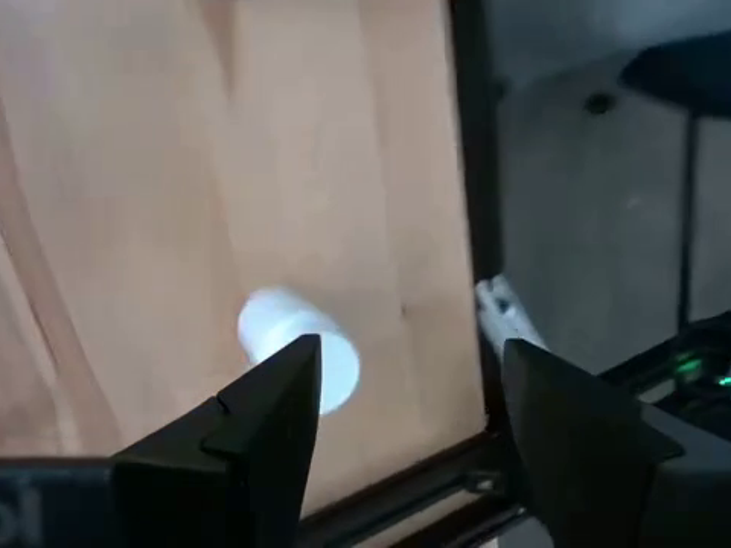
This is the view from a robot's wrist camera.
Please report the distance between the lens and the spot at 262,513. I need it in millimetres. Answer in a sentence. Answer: The spot at 262,513 appears at a camera distance of 70mm.
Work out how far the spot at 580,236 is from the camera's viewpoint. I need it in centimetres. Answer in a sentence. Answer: In camera coordinates, the spot at 580,236 has a depth of 112.2cm.
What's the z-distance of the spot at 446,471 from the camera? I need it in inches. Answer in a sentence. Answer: From where the picture was taken, the spot at 446,471 is about 13.0in away.
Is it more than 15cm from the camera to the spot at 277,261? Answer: yes
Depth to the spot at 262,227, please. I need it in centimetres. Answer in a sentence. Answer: The z-distance from the camera to the spot at 262,227 is 26.0cm.
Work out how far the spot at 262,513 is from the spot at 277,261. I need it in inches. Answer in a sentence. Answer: The distance of the spot at 262,513 from the spot at 277,261 is about 8.1in.
